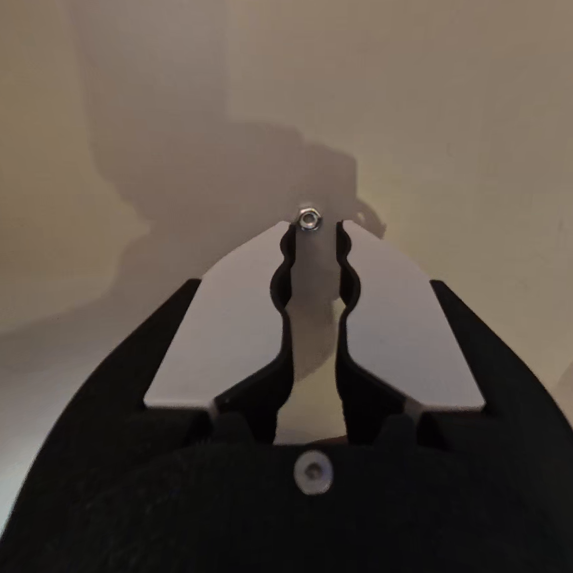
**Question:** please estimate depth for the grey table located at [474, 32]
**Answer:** Roughly 106 mm from the viewpoint.

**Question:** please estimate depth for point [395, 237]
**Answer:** Roughly 148 mm from the viewpoint.

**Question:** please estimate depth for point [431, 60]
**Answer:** Roughly 111 mm from the viewpoint.

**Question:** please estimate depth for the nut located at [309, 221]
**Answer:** Roughly 144 mm from the viewpoint.

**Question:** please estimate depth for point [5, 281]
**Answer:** Roughly 159 mm from the viewpoint.

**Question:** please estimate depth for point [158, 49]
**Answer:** Roughly 112 mm from the viewpoint.

